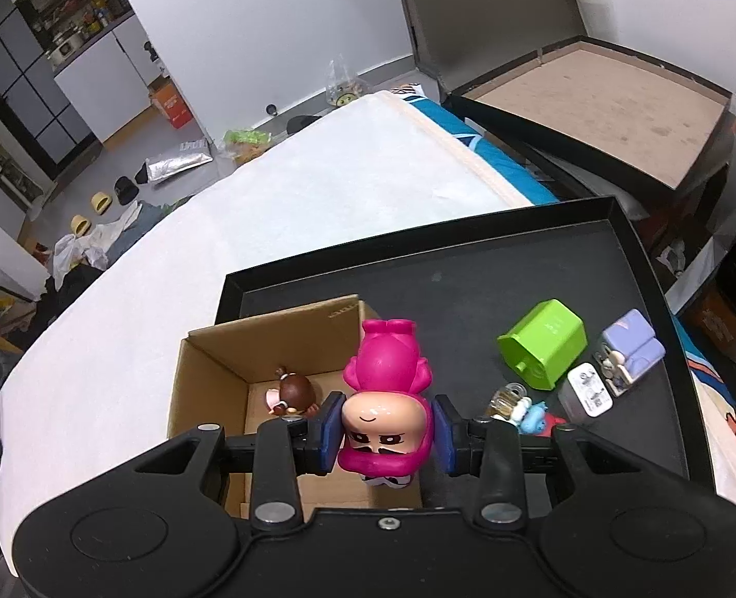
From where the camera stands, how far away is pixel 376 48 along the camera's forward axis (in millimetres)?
1335

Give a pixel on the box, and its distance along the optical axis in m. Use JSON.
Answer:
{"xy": [286, 340], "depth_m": 0.281}

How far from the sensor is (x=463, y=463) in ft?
0.292

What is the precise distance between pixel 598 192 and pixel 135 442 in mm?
609

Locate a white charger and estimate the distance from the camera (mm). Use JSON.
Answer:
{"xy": [585, 394], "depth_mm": 225}

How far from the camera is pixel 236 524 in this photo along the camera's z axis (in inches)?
2.07

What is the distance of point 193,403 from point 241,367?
0.060 metres

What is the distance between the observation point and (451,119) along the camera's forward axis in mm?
481

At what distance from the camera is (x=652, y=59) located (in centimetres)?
47.2

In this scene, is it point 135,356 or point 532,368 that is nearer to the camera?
point 532,368

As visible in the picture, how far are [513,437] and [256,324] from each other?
21.3cm

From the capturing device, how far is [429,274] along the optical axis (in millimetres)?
361

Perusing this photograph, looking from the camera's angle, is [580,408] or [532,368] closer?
[580,408]

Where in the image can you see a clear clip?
(508,399)

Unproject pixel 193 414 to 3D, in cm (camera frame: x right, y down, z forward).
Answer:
(-13.5, 8.7, 26.4)

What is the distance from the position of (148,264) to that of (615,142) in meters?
0.683

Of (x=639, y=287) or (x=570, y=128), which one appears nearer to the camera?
(x=639, y=287)

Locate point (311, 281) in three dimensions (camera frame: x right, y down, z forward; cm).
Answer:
(-5.9, -1.8, 40.1)

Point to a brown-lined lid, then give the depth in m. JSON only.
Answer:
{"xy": [610, 103], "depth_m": 0.456}

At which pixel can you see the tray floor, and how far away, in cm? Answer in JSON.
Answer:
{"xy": [456, 277], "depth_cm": 35.1}

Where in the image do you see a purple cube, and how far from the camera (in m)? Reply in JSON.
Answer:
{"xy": [634, 350], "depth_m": 0.228}

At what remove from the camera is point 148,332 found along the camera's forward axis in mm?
440

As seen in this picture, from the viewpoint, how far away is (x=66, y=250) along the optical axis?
3.924ft
